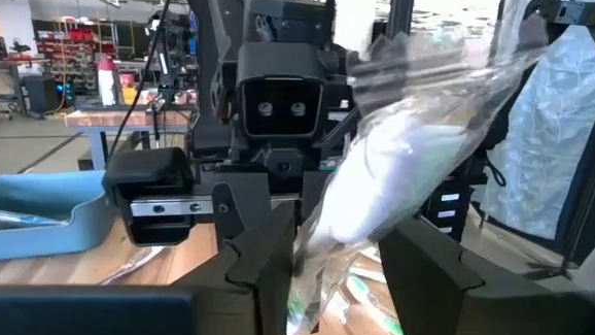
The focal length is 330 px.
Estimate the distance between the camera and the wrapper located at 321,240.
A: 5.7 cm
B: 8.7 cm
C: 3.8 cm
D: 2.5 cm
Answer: B
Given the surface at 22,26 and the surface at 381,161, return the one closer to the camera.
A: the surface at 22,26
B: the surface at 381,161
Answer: B
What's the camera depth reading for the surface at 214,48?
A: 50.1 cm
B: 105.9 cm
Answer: A
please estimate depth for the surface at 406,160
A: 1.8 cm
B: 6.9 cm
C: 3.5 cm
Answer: B
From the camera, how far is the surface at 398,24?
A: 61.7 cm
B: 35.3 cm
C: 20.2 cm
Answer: A
